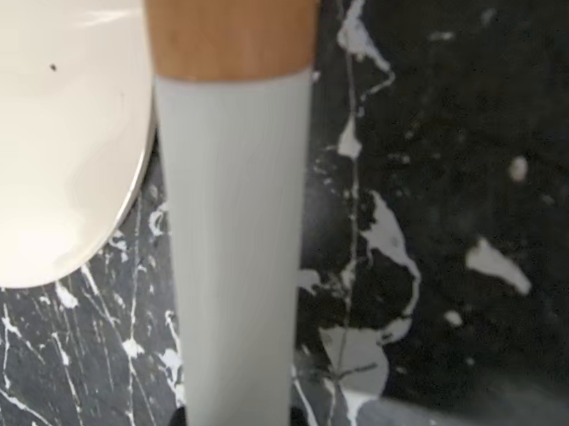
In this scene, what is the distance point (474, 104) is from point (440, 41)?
0.42 inches

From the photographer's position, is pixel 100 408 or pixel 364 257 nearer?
pixel 364 257

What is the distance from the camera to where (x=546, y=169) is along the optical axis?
0.075m

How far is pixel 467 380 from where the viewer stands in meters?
0.095

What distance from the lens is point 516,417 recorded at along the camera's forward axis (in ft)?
0.313

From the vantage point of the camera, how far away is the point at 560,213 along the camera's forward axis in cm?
7.7

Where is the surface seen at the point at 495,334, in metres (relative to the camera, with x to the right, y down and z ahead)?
(0.037, 0.019, 0.090)

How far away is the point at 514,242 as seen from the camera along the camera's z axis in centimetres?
8.2

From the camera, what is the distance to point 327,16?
2.97 inches

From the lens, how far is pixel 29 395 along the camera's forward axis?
157 mm

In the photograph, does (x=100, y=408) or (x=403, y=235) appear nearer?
(x=403, y=235)

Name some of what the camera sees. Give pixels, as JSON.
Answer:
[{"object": "cream spatula", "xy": [232, 210]}]

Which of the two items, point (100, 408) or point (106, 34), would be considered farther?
point (100, 408)

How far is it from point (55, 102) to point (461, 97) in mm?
80

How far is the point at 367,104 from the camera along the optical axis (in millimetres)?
79

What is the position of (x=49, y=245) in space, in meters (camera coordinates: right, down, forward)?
(-0.060, 0.007, 0.116)

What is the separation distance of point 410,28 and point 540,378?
0.203ft

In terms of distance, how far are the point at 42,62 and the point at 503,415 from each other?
113mm
